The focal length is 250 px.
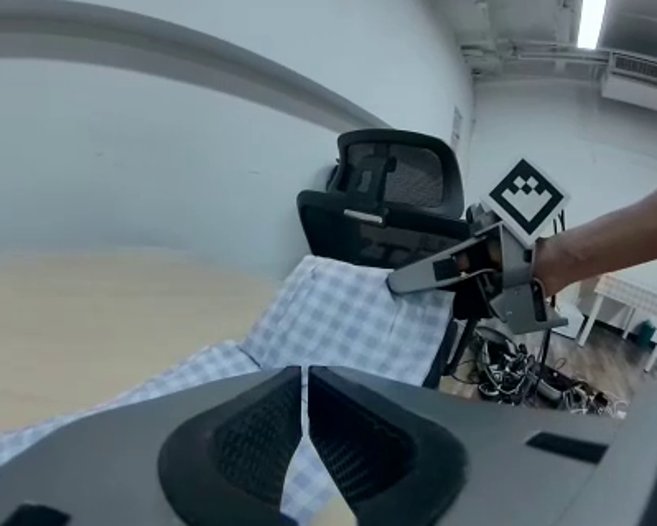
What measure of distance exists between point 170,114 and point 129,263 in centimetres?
68.3

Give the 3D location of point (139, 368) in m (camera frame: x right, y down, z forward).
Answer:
(-0.203, 0.120, 0.218)

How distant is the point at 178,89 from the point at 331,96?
2.694ft

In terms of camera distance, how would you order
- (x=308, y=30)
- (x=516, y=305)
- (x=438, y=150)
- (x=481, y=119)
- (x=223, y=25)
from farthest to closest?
(x=481, y=119) → (x=308, y=30) → (x=223, y=25) → (x=438, y=150) → (x=516, y=305)

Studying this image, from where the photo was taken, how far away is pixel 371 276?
27.8 cm

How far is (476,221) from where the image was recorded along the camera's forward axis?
0.766ft

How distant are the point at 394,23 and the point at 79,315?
2305mm

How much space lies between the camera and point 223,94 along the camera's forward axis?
893 millimetres

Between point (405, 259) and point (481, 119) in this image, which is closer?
point (405, 259)

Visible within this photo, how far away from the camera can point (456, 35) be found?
218.2 centimetres

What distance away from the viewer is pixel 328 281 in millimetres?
289

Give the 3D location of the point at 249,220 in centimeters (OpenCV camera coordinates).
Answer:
(-40.3, -21.8, 121.8)

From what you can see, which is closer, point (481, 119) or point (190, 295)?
point (190, 295)

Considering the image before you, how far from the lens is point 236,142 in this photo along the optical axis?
1.024 m

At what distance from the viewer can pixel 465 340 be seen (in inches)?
33.88

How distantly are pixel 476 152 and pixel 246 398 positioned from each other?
4193 millimetres

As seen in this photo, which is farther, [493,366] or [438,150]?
[493,366]

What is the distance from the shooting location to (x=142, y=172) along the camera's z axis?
767 millimetres

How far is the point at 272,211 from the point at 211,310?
3.305 feet

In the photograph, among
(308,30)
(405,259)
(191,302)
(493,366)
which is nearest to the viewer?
(191,302)

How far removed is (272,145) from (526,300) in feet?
4.097

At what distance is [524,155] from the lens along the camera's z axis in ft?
0.614

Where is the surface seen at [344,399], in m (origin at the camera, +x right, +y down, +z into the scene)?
(0.007, 0.049, 0.085)
